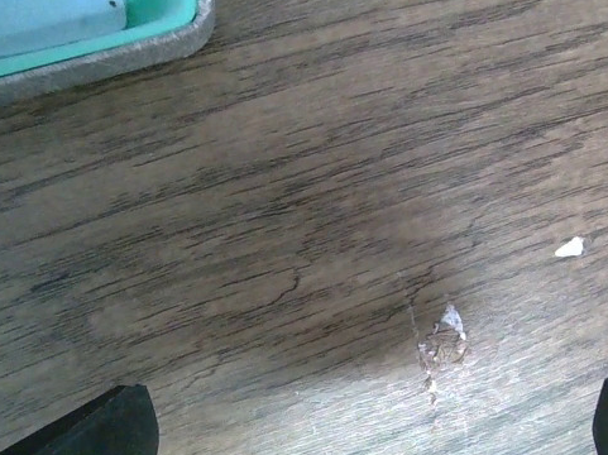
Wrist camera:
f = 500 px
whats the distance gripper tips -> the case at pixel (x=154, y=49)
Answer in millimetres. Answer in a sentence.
The straight-line distance between the gripper tips and the case at pixel (x=154, y=49) is 81 mm.
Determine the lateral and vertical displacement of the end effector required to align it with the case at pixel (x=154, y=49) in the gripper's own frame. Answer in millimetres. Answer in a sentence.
To line the gripper up with the case at pixel (x=154, y=49) in its own frame, it should move 42 mm to the left and 63 mm up.
